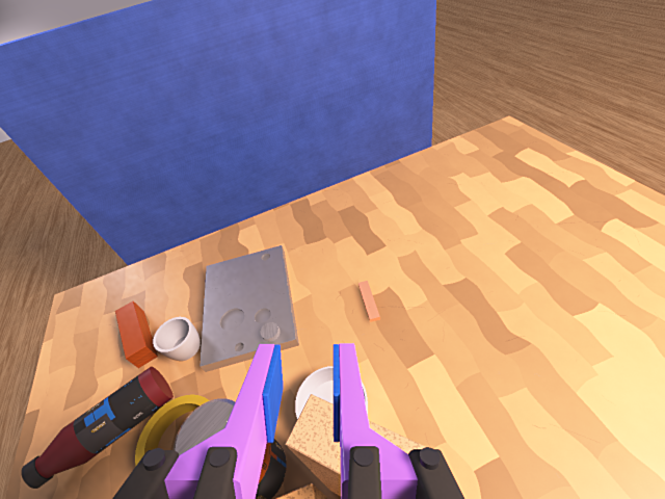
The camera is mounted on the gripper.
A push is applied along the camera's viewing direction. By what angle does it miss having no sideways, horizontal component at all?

44°

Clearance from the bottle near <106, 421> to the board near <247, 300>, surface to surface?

4.6 cm

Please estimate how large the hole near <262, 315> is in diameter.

2.4 cm

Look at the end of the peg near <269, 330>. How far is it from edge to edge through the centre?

2.5 cm

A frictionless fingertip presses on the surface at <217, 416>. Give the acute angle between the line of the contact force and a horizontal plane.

90°

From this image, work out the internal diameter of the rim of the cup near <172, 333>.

4.6 cm

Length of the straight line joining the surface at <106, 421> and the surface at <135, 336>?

11.9 cm

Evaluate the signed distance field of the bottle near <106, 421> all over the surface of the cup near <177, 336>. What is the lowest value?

1.9 cm

